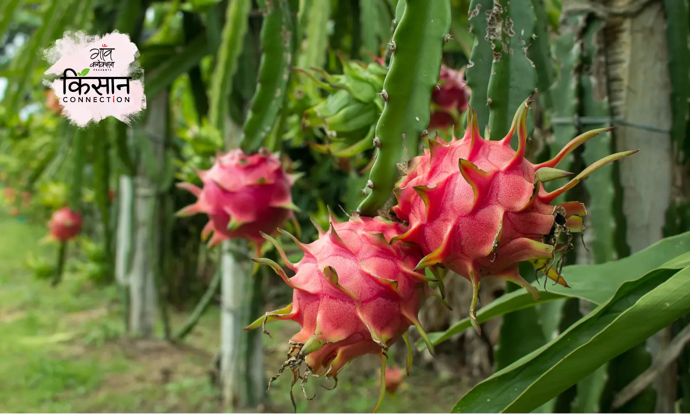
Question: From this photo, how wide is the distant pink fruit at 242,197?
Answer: 13.0 cm

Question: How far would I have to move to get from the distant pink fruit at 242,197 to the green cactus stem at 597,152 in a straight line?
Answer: 38.5 cm

